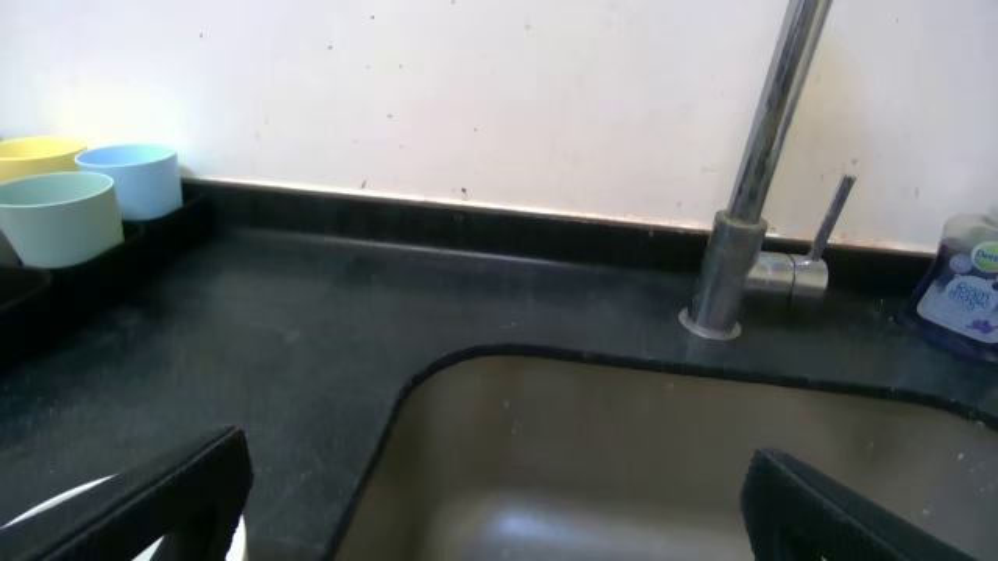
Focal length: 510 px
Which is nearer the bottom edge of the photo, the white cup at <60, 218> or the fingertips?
The fingertips are closer to the bottom edge than the white cup at <60, 218>.

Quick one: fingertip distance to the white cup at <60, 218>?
Something like 413 mm.

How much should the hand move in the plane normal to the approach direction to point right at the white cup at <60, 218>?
Go 314 mm left and 52 mm down.

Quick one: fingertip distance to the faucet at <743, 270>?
Something like 341 mm.

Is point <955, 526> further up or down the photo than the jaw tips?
In the photo, point <955, 526> appears further down.

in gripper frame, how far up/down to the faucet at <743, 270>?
Move the gripper 94 mm down.

